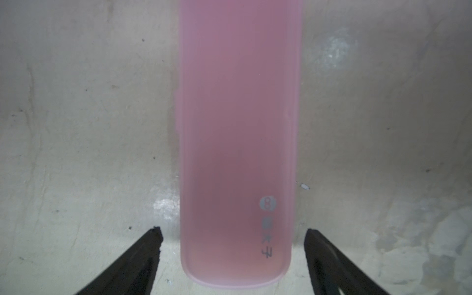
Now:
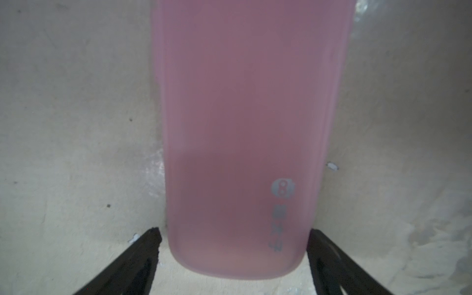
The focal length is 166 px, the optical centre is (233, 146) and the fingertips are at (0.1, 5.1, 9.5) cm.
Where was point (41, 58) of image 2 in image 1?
[95, 118]
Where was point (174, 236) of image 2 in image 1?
[185, 250]
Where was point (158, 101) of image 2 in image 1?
[175, 144]
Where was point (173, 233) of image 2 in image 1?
[184, 248]
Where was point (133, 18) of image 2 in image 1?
[161, 92]
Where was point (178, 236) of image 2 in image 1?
[187, 250]
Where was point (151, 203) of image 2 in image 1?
[165, 224]
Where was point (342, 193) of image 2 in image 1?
[315, 207]
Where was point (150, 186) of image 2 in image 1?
[165, 209]
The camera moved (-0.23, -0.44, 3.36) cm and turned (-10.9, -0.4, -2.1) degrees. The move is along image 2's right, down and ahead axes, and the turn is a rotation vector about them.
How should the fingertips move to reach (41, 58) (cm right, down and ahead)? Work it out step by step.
Same point in image 1: (95, 118)
Lens distortion: small
With the camera's turn undone = (95, 118) rotated by (10.9, 0.4, 2.1) degrees = (91, 79)
Parallax in x = 91 − 41 = 50 px
Pixels from centre = 91 − 233 = -142 px
Depth = (focal length × move right − pixels from centre × move ahead) / parallax = (166 × (-0.23) − (-142) × 3.36) / 50 = (-38.18 − (-477.12)) / 50 = 438.94 / 50 = 8.8 cm
Right of the camera ≈ -10.2 cm
Down from the camera ≈ -4.4 cm
Offset = (right, down, depth) − fingertips = (-10.2, -4.4, 8.8) − (0.1, 5.1, 9.5) = (-10.3, -9.5, -0.7) cm
Would closing now pinch that exact spot? no
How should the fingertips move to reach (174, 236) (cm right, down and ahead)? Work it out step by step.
Same point in image 1: (185, 250)
Lens distortion: small
With the camera's turn undone = (185, 250) rotated by (10.9, 0.4, 2.1) degrees = (188, 209)
Parallax in y = 209 − 236 = -27 px
Pixels from centre = 209 − 146 = 63 px
Depth = (focal length × move down − pixels from centre × move ahead) / parallax = (166 × (-0.44) − 63 × 3.36) / (-27) = (-73.04 − 211.68) / (-27) = -284.72 / (-27) = 10.5 cm
Right of the camera ≈ -3.8 cm
Down from the camera ≈ 5.2 cm
Offset = (right, down, depth) − fingertips = (-3.8, 5.2, 10.5) − (0.1, 5.1, 9.5) = (-3.9, 0.1, 1.0) cm
Would closing now pinch that exact spot? maybe
